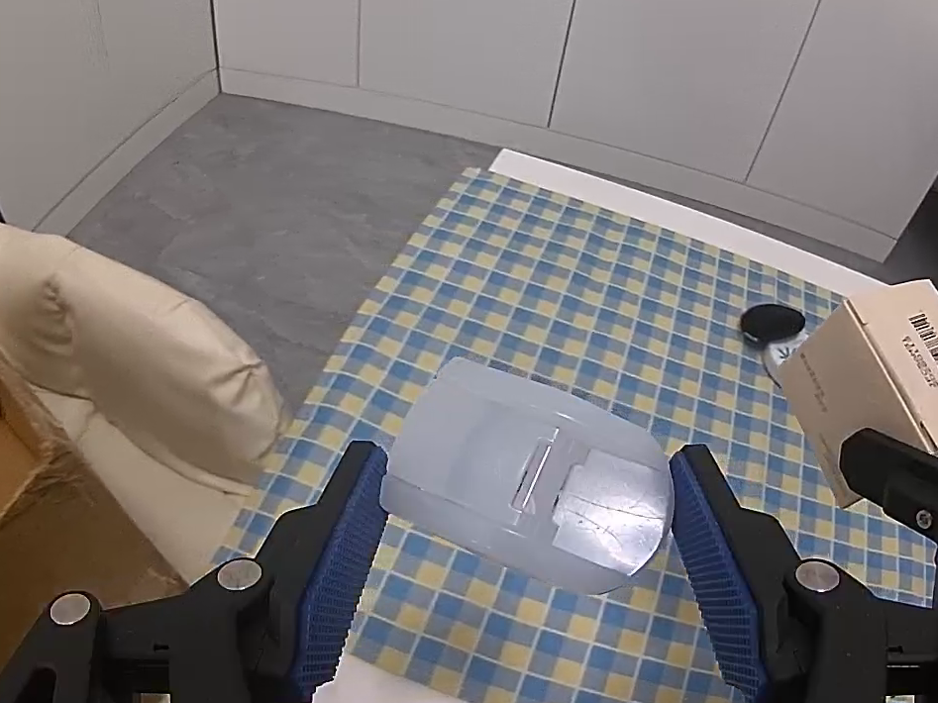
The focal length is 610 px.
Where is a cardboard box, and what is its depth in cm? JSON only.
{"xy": [893, 365], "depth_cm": 14.2}
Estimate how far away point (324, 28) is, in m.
1.262
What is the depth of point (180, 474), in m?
0.359
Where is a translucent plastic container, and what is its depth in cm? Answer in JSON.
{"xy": [508, 467], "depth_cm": 11.1}
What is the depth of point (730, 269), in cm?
52.1
